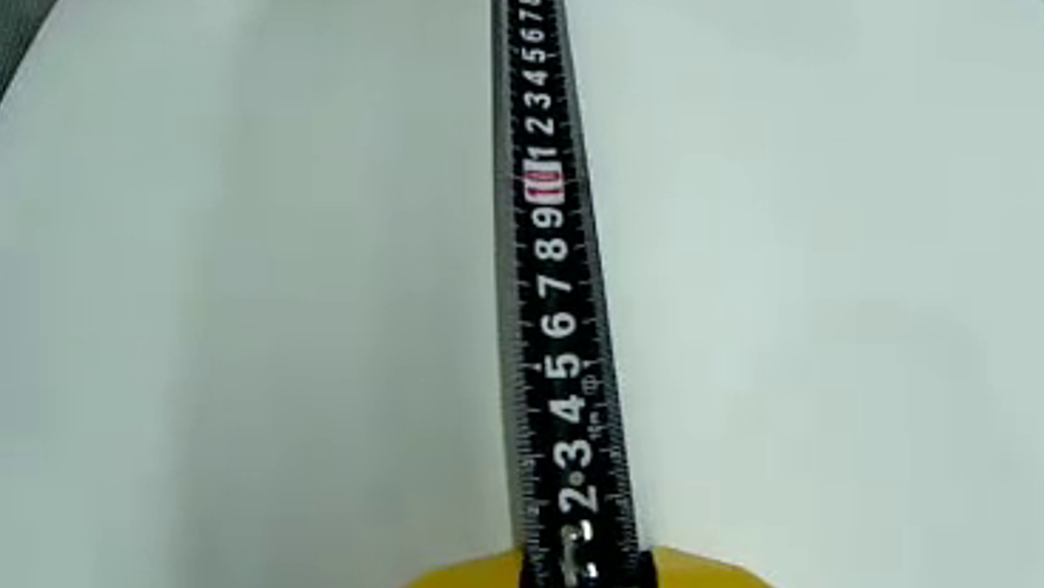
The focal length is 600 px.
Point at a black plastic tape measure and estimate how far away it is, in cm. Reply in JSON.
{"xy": [580, 543], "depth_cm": 11.4}
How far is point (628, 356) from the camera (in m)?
0.15
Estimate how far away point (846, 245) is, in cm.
16.6
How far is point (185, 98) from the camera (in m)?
0.18
